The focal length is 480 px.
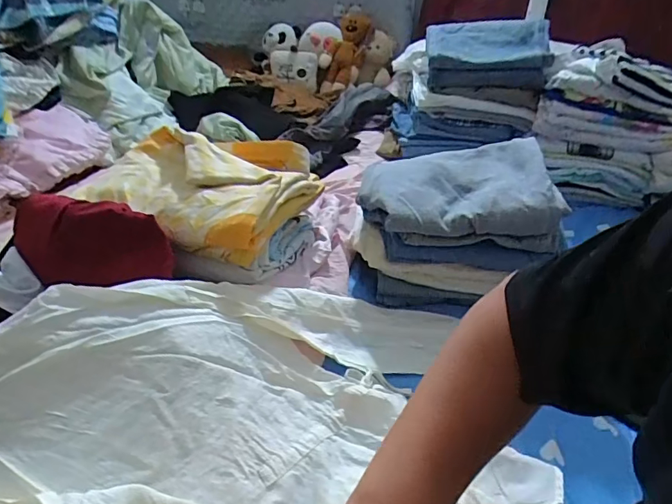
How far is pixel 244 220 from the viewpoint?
1.993ft

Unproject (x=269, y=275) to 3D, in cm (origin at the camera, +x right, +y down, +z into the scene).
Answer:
(-9.2, 3.2, 66.5)

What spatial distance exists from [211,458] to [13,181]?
33.80 inches

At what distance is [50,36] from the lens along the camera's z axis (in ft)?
3.834

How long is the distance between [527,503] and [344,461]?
0.182 metres

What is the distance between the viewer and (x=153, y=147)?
81.1cm

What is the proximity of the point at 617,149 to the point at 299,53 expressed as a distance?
3.523 feet

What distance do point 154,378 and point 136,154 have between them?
463mm

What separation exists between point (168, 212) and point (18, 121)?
71.4 centimetres

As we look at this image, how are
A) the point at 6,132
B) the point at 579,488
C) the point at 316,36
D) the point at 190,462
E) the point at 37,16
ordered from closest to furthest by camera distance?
the point at 190,462
the point at 579,488
the point at 6,132
the point at 37,16
the point at 316,36

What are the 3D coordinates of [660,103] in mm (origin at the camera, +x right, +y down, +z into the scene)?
(640, -293, 954)

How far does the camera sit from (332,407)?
551 mm

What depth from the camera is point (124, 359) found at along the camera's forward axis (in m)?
0.487

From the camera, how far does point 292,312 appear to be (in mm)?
624

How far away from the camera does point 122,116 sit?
4.189 ft

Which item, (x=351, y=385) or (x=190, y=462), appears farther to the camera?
(x=351, y=385)

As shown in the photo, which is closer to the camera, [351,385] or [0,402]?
[0,402]

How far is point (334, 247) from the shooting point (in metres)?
0.813

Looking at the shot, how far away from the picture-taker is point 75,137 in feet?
3.683

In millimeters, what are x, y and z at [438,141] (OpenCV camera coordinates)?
(241, -260, 1131)

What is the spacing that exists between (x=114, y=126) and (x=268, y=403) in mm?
1035

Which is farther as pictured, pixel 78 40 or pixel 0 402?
pixel 78 40

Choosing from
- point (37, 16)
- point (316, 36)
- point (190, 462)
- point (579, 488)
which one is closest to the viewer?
point (190, 462)
